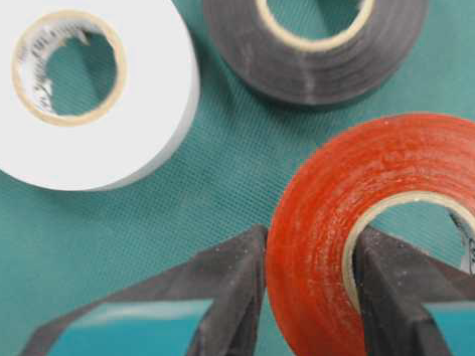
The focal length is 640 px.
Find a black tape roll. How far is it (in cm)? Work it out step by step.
Pixel: (296, 69)
Endpoints: (216, 44), (413, 44)
Apparent size = 413 - 216 = 197 px
True size ≈ 6.1 cm
Depth = focal length × true size / apparent size = 640 × 6.1 / 197 = 19.8 cm
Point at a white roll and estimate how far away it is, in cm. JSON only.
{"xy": [104, 148], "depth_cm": 20.0}
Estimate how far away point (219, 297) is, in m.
0.109
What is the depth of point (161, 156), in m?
0.208
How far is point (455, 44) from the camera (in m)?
0.217
